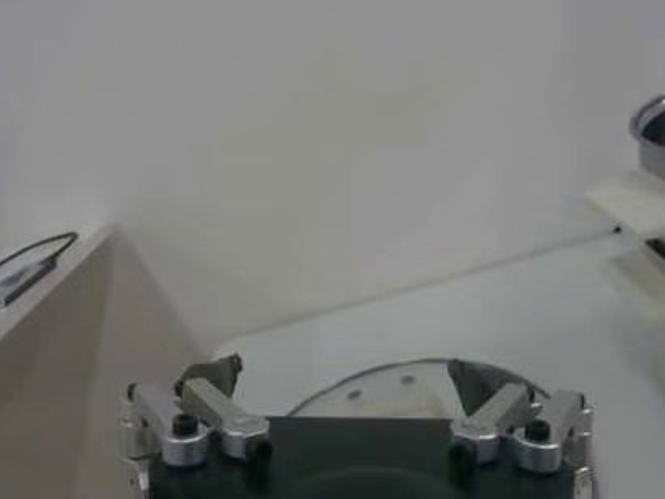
From the viewpoint of this photo, the surface at (457,254) is 26.7 inches away.
From where the picture was taken, the surface at (217,163) is about 24.7 inches away.
In this image, the depth of the surface at (542,303) is roughly 22.8 inches.
The estimated depth of the surface at (0,277) from the camera is 21.1 inches.
